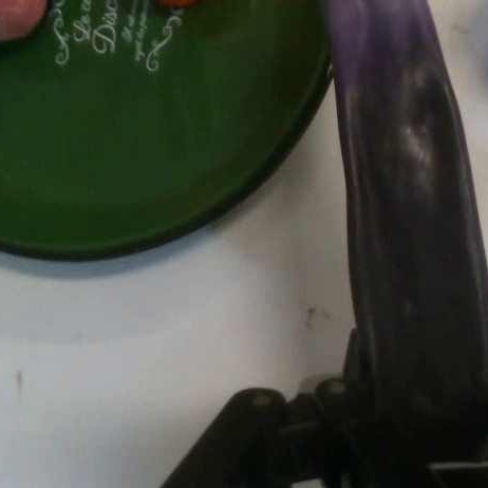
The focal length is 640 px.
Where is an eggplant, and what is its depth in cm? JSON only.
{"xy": [418, 271], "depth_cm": 15.9}
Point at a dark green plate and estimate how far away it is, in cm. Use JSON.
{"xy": [125, 124], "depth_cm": 29.0}
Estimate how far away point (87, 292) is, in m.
0.284
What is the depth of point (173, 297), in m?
0.279
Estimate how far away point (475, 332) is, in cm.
15.6
